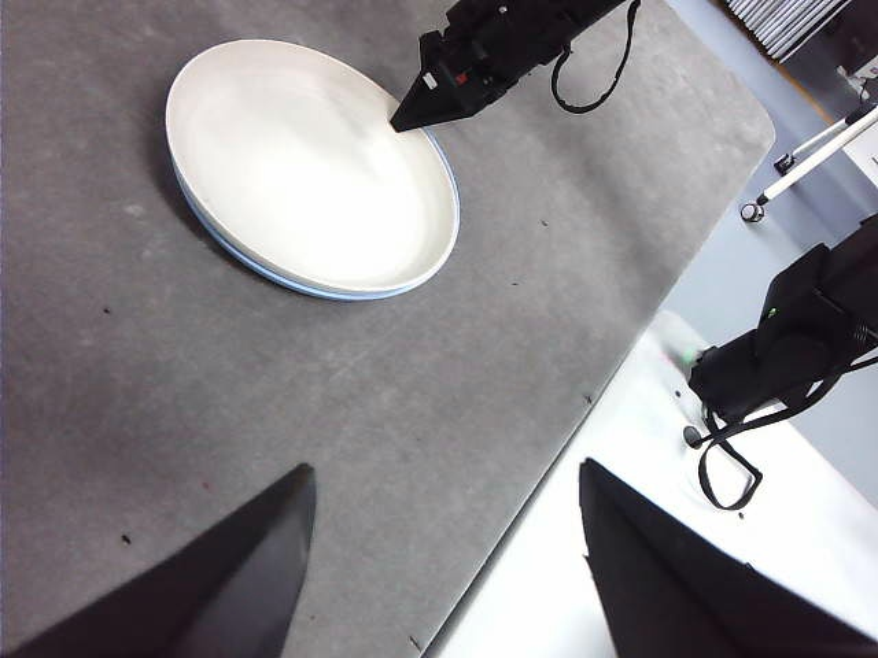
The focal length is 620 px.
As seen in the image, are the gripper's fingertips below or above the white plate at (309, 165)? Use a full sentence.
In the image, the gripper's fingertips are below the white plate at (309, 165).

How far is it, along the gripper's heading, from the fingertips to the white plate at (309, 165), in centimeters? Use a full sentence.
Ignoring sideways offset, the white plate at (309, 165) is ahead of the fingertips along the tool axis by 35.4 cm.

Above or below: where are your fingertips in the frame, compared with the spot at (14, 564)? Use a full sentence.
The fingertips appear above the spot at (14, 564) in the frame.

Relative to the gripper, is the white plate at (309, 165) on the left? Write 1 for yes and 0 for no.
1

